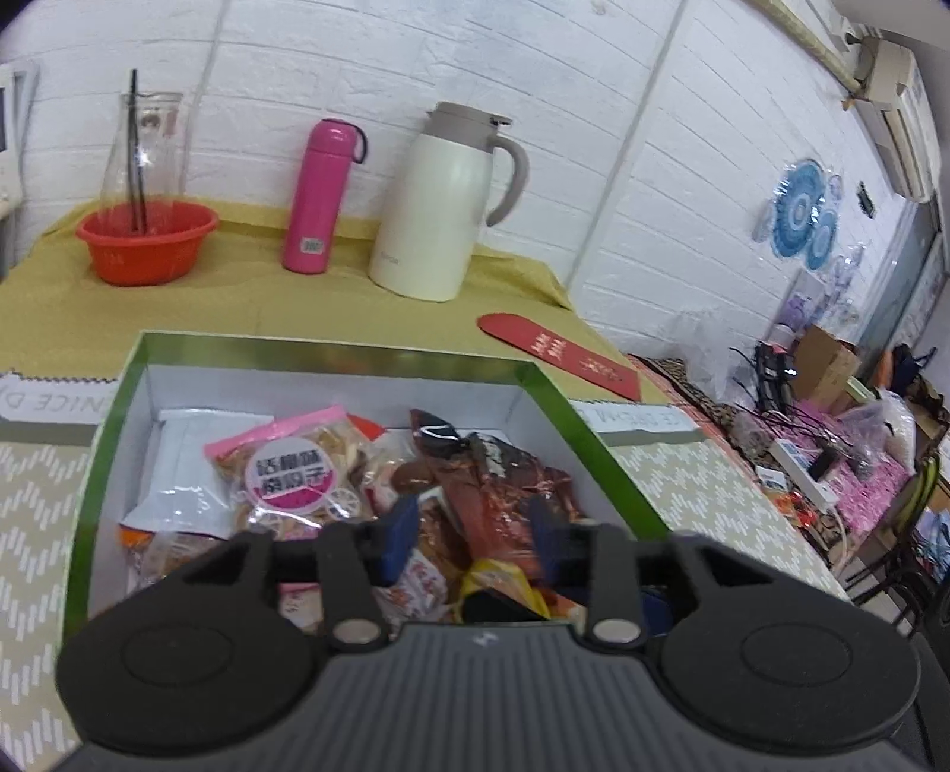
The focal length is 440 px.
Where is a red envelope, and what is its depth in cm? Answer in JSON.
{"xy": [559, 353], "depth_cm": 56.2}
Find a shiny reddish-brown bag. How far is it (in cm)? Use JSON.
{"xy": [504, 486], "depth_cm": 25.8}
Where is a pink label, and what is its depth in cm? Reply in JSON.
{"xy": [291, 470], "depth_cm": 19.0}
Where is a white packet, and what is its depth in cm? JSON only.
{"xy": [177, 470], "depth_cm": 18.4}
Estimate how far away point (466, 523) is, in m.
0.209
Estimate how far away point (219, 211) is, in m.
0.478
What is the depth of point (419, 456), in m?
0.263
